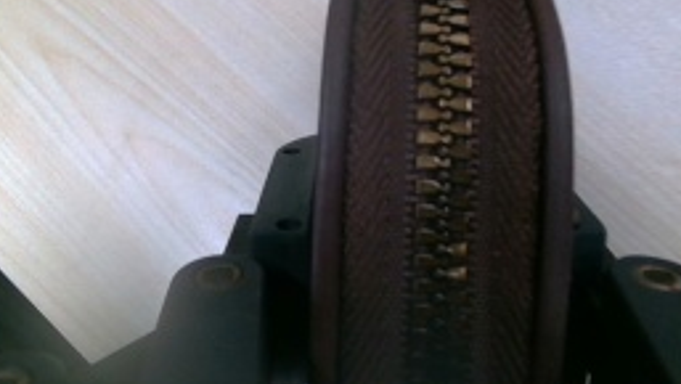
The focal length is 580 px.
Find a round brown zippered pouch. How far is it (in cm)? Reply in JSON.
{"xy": [443, 197], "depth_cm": 6.6}
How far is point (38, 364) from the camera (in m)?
0.06
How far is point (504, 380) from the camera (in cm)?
6.8
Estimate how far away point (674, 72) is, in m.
0.14
